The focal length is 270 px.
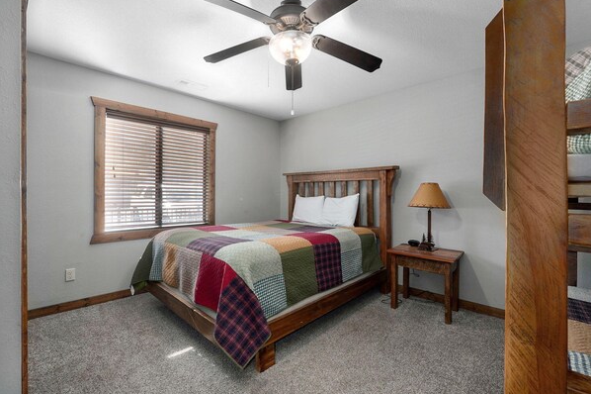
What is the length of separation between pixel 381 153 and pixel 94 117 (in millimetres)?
3196

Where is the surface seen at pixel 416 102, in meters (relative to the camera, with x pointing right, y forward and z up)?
(1.38, 3.03, 1.07)

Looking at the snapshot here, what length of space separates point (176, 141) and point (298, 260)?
2.32 metres

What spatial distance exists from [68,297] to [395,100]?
403 centimetres

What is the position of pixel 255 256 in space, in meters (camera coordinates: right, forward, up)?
(-0.27, 1.84, -0.41)

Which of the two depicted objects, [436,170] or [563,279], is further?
[436,170]

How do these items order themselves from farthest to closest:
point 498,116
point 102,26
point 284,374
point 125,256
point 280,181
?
point 280,181
point 125,256
point 102,26
point 284,374
point 498,116

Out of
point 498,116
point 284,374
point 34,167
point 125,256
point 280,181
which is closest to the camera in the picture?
point 498,116

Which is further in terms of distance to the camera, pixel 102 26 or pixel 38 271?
pixel 38 271

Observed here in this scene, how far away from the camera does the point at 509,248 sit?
49 cm

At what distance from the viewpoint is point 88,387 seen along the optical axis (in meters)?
1.59

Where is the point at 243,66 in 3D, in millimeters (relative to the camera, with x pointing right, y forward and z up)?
(-504, 2638, 1274)

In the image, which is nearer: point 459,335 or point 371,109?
point 459,335

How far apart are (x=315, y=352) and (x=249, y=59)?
8.26ft

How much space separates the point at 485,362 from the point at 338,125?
9.75ft

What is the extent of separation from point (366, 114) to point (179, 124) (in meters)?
2.38

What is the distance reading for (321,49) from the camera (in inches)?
72.3

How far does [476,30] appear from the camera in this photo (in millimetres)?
2012

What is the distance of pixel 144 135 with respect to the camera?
3145 mm

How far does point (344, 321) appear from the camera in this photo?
239 centimetres

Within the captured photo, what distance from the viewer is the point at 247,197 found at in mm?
4126

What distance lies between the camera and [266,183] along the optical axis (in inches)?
173

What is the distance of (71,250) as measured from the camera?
8.74 feet
